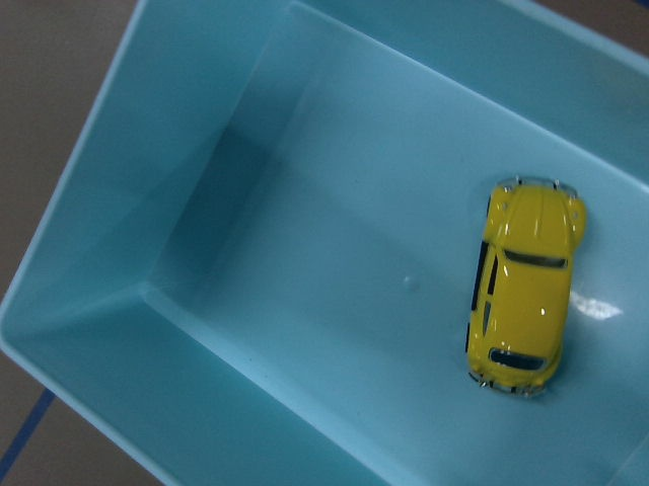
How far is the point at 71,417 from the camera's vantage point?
339 millimetres

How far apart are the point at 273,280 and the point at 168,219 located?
8.1 cm

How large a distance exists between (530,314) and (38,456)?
357 millimetres

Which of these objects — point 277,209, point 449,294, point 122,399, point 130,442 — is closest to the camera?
point 130,442

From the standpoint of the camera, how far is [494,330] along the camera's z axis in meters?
0.25

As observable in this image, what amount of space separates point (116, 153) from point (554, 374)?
26.6 cm

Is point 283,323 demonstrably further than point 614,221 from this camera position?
Yes

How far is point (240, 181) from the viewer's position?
30.6 cm

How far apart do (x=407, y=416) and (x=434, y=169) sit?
0.15m

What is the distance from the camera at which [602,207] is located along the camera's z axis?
25.5 centimetres

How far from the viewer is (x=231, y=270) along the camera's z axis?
31.0cm

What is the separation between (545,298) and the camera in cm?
24.3

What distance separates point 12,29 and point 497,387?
420 millimetres

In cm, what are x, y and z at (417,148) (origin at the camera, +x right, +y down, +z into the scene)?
(5.5, -5.6, 27.9)

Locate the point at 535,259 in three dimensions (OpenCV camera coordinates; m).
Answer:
(0.110, 0.010, 0.244)

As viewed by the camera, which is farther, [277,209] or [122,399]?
[277,209]

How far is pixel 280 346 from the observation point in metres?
0.30

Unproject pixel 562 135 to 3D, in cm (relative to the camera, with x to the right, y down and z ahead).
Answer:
(13.2, -5.9, 25.9)

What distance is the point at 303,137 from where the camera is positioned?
0.971 ft

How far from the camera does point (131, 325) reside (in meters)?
0.30

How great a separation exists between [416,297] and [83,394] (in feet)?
0.61

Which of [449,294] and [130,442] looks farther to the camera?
[449,294]

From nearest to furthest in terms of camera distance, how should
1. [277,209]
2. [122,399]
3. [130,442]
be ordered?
1. [130,442]
2. [122,399]
3. [277,209]
